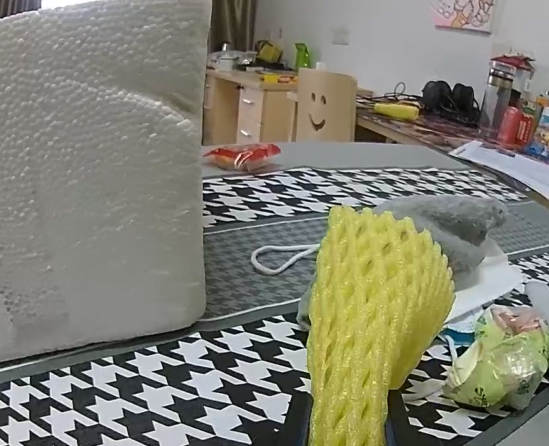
Q: Check whether the spot at [283, 77] lies at a greater depth than the spot at [27, 413]. (yes/no)
A: Yes.
Q: Which is nearer in depth, the spot at [466, 313] or the spot at [462, 393]?
A: spot at [462, 393]
Q: What depth does the camera see the spot at [119, 104] at (metres)? Leave out the unit.
A: 0.141
